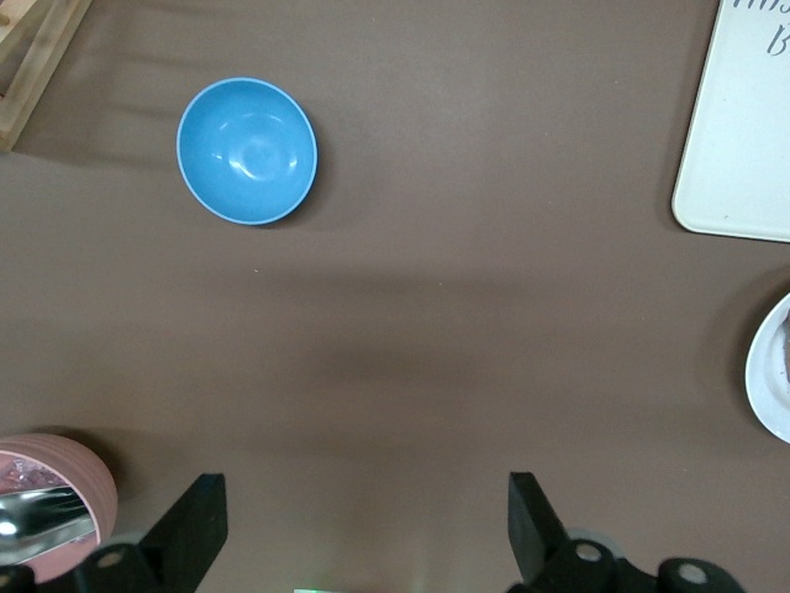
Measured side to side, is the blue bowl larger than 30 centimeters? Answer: No
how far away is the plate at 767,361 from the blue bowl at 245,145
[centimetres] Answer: 61.8
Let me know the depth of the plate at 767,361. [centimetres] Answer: 53.6
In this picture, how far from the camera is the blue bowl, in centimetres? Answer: 48.5
